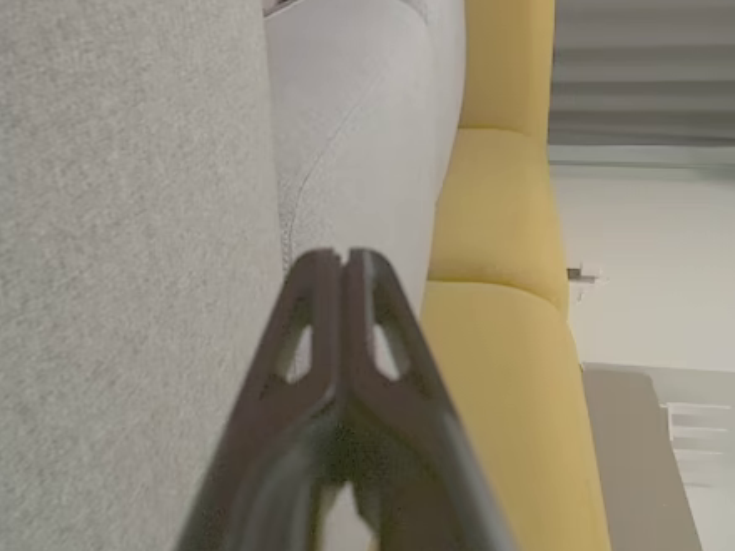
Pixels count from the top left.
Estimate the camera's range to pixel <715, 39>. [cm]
361.5 centimetres
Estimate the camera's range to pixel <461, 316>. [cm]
169.9 centimetres
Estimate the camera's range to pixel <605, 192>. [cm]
329.1 centimetres
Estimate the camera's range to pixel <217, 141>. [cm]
29.6 centimetres
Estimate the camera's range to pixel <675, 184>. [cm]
335.4 centimetres
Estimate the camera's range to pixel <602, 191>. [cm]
329.1 centimetres
